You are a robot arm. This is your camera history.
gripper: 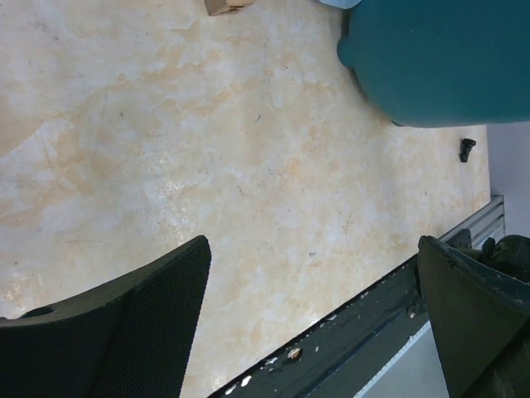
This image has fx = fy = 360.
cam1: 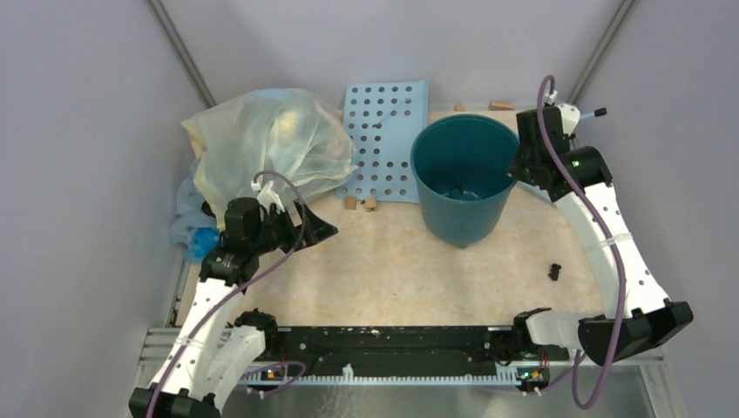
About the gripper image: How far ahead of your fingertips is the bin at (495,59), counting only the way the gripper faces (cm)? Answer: around 20.1 centimeters
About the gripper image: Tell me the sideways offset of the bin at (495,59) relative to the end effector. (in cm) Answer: right: 15.2 centimeters
